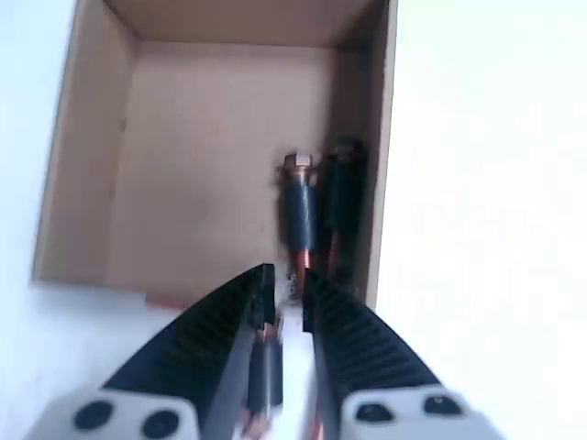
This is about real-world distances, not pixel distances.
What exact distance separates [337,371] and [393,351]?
1.5 centimetres

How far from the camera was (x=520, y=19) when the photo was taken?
9.03 inches

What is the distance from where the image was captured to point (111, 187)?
0.24 m

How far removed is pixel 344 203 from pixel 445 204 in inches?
2.18

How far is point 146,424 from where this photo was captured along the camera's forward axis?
72 millimetres

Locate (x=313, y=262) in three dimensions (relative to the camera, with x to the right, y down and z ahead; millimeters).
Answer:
(6, 22, 214)

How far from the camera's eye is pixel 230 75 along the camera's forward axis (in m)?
0.24

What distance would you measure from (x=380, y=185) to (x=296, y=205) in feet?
0.16

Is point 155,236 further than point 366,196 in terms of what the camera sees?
Yes

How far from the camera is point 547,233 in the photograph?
0.21 m

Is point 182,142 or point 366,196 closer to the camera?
point 366,196

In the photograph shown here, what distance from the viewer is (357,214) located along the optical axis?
211 millimetres

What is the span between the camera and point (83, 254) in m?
0.22

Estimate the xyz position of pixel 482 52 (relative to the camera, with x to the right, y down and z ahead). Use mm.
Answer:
(100, -93, 229)

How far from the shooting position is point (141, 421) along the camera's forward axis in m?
0.07

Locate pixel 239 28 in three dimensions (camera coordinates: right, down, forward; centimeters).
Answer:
(-3.5, -10.7, 23.2)

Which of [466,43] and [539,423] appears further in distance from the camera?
[466,43]

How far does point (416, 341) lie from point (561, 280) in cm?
7.9

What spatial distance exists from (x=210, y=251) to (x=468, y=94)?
0.17 meters

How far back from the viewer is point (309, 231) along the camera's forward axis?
21.1 centimetres

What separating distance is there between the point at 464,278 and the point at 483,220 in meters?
0.03
